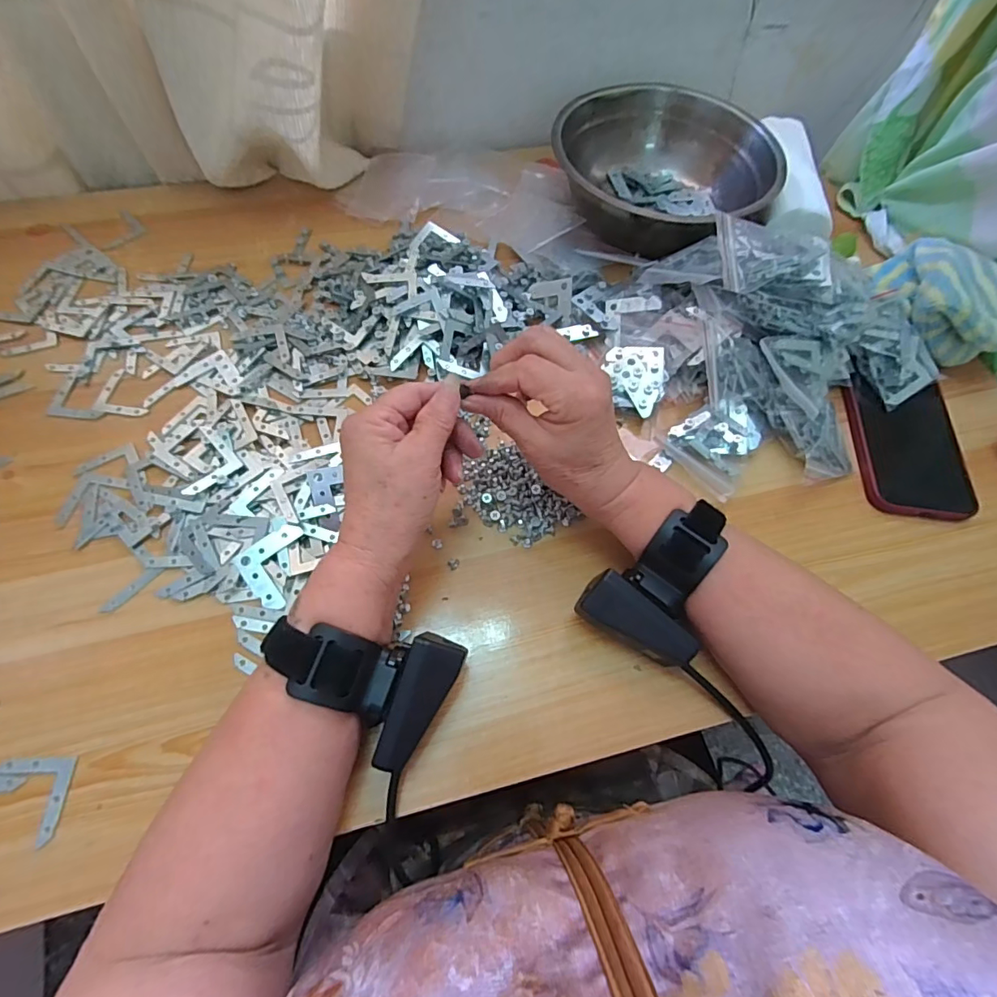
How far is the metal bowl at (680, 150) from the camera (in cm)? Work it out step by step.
Opposite edges: (558, 163), (786, 163)
True size ≈ 22.6 cm
Apparent size = 786 − 558 = 228 px
Focal length ≈ 500 px
Distance from the camera = focal length × true size ÷ apparent size = 500 × 22.6 ÷ 228 = 49.6 cm
